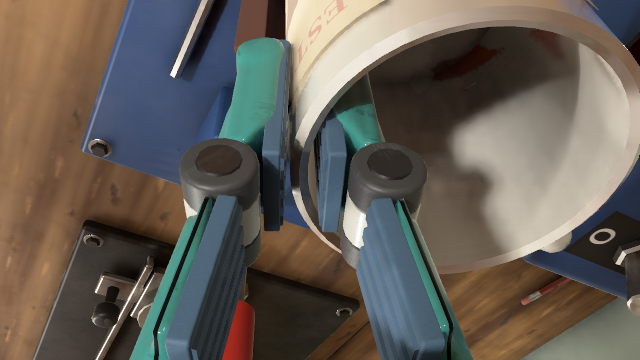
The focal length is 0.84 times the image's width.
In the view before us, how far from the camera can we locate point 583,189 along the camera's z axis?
13.7cm

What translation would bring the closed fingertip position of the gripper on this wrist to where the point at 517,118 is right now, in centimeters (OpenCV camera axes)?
(6.6, -0.2, 3.4)

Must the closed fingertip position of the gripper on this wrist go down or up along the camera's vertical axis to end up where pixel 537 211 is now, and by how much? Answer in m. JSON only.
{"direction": "down", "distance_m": 0.026}

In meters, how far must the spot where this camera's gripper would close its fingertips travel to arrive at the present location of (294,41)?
0.018

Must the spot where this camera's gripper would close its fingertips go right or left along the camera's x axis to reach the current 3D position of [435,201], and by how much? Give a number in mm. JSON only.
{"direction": "right", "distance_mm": 40}

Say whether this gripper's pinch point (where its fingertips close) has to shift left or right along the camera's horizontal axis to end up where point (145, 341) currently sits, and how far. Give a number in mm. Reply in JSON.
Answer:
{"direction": "left", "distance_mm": 22}

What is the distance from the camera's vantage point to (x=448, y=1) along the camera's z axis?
100 mm

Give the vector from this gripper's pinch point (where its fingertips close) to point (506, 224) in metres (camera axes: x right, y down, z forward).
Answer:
(0.057, 0.029, 0.017)

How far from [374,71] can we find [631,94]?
0.110 m

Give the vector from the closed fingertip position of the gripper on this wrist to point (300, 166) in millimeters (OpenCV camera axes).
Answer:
(0, 14, -16)

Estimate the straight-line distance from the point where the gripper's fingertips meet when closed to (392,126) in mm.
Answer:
65

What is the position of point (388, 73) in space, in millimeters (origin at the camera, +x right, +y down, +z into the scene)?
(27, -41, 210)

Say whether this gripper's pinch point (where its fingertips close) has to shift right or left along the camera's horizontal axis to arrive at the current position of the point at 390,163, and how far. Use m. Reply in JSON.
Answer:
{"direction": "right", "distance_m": 0.018}

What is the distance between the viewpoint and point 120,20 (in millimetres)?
345

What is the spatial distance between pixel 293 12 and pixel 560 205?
0.088 metres

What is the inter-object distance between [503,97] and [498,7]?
87mm

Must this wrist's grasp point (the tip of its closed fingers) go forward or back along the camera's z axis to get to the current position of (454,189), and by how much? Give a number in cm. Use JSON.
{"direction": "forward", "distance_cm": 3.3}

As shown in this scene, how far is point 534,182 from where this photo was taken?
153 millimetres

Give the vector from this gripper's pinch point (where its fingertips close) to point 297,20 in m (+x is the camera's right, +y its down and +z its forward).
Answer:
(-0.001, -0.024, 0.005)

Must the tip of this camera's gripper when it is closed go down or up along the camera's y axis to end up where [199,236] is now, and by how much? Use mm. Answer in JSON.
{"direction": "down", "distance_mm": 26}
